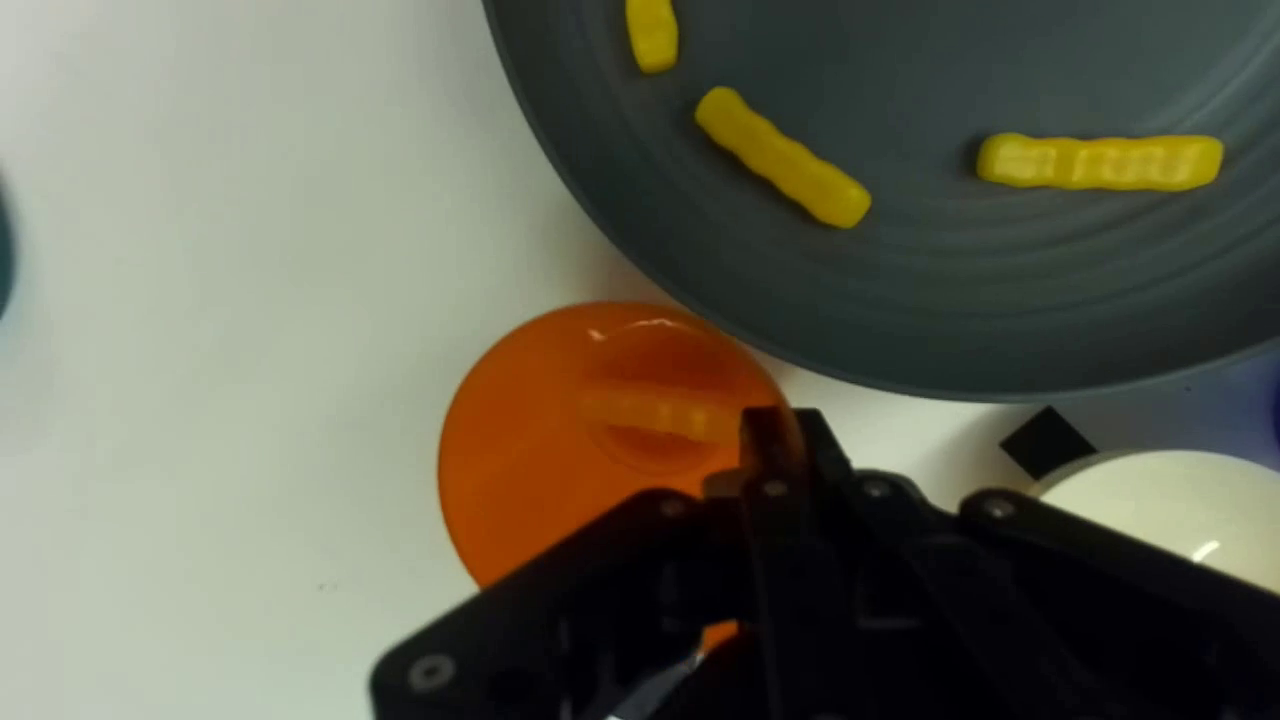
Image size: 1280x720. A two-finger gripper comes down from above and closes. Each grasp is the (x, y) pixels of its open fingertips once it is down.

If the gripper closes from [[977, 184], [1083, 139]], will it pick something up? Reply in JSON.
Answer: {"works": false, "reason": "finger_hits_object"}

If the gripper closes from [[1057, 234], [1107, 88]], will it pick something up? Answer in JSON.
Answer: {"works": true}

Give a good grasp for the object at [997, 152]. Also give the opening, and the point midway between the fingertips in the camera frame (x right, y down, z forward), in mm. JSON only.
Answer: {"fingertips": [[1074, 234], [1100, 93]], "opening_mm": 35, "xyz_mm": [114, -51, 188]}

